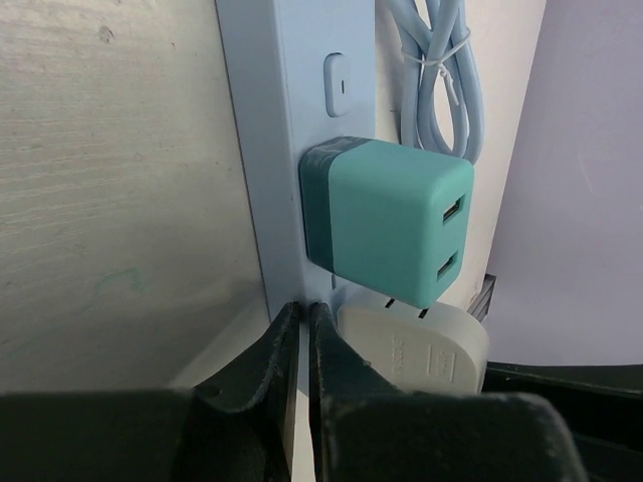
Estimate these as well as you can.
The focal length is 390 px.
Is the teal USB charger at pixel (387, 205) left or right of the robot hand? right
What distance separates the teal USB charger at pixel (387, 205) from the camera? 0.104 metres
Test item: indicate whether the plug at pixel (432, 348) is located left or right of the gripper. right
